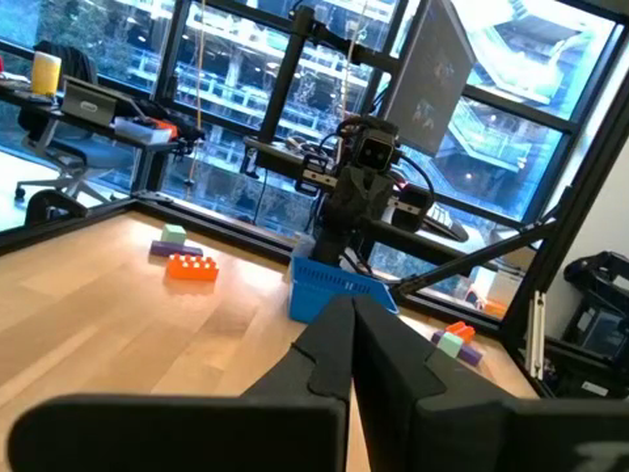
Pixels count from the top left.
[INFO] pixel (106, 344) z-depth: 1.3 feet
[INFO] 3D distance between pixel (167, 78) and pixel (257, 42): 2.6 feet
[INFO] pixel (21, 78) range from camera: 7.3 feet
[INFO] pixel (617, 215) z distance from camera: 9.2 feet
